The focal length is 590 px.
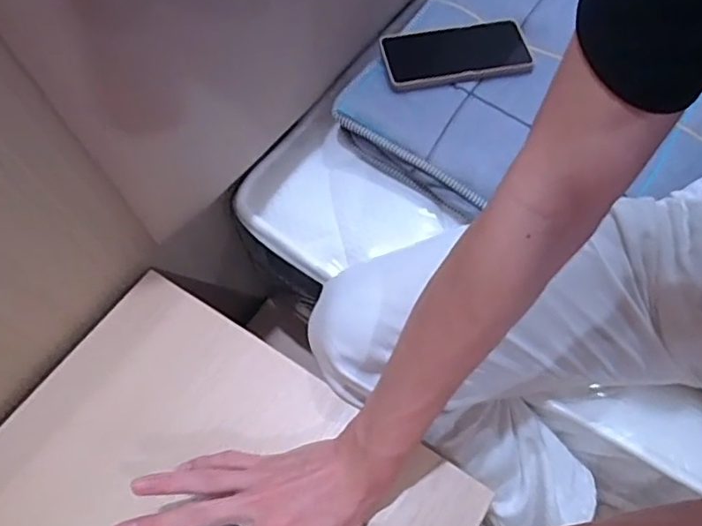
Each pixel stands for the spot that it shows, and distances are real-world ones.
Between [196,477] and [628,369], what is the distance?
36.9cm

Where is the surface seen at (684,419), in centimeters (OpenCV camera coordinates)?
(31.0, 14.6, 51.9)

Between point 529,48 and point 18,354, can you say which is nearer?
point 18,354

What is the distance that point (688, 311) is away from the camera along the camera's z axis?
45.5 centimetres

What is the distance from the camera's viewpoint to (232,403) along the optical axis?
21.85 inches

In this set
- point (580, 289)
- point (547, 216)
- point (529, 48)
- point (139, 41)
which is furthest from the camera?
point (529, 48)

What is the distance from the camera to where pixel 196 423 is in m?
0.550

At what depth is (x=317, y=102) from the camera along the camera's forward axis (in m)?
0.684

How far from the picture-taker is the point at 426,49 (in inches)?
26.75

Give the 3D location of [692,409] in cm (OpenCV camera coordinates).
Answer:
(32.0, 13.7, 52.3)

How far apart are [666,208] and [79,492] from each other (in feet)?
1.869

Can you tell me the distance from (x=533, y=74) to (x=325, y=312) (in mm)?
363

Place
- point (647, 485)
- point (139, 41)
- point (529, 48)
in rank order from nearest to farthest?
point (139, 41)
point (647, 485)
point (529, 48)

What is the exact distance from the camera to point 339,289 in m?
0.541

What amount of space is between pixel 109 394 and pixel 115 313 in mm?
83

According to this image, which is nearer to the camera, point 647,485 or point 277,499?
point 277,499

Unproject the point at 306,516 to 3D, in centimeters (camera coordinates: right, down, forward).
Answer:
(-3.2, 19.2, 44.9)

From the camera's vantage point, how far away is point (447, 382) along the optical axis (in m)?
0.406

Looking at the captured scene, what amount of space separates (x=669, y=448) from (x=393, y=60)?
490mm

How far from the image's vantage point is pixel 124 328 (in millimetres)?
600

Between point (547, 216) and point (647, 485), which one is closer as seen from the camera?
point (547, 216)

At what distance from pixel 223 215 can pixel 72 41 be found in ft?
1.004

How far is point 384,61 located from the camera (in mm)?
685
